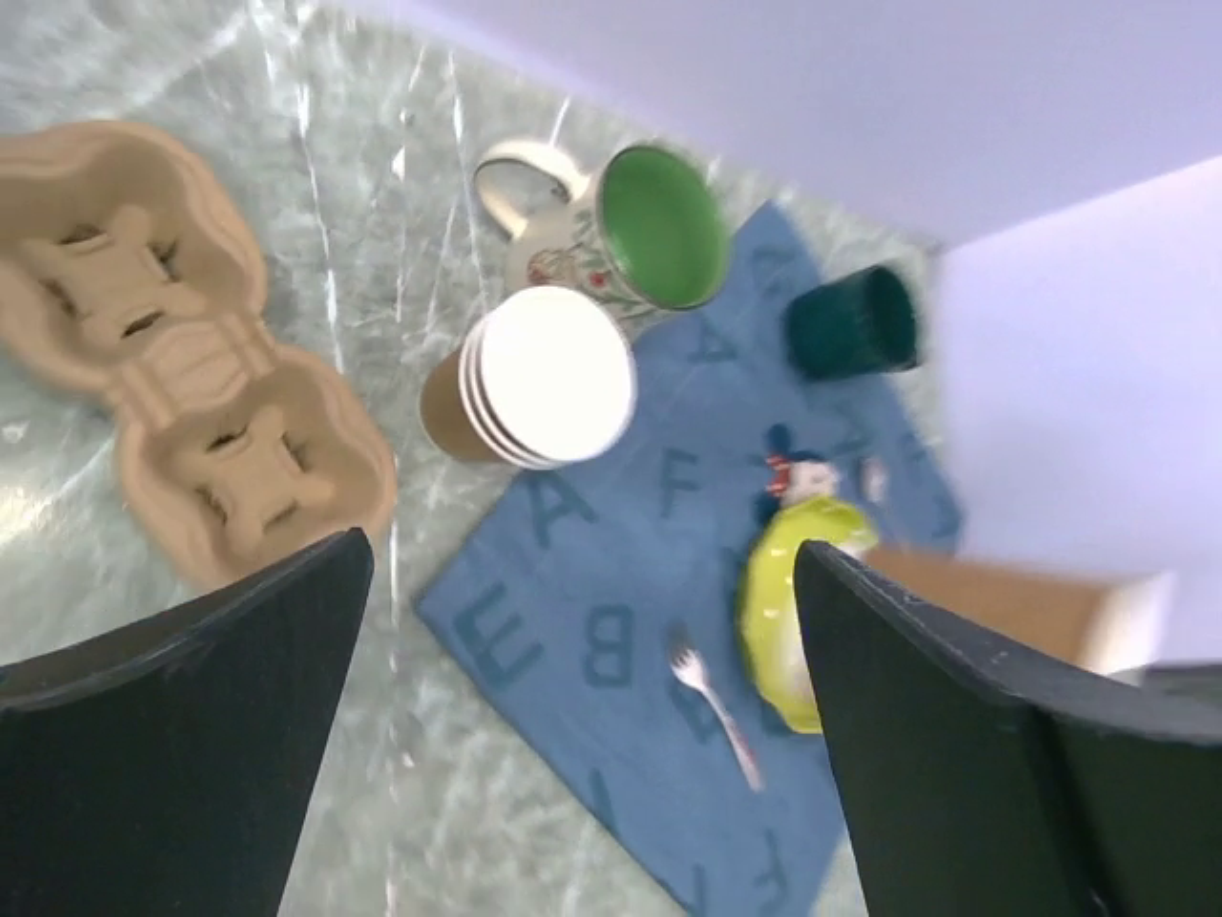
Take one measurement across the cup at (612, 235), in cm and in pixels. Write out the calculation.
Real size ≈ 14.3 cm
Endpoints: (507, 232), (730, 239)
Size in the image = √((730 − 507)² + (239 − 232)²) = 223 px
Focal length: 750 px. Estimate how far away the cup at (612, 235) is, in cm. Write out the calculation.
Distance = focal length × real size ÷ size in the image = 750 × 14.3 ÷ 223 = 48.1 cm
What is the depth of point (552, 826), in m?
0.48
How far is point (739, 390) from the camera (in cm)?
61.0
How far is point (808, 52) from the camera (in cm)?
51.3
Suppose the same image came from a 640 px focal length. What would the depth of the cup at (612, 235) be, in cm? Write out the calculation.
Distance = focal length × real size ÷ size in the image = 640 × 14.3 ÷ 223 = 41.0 cm
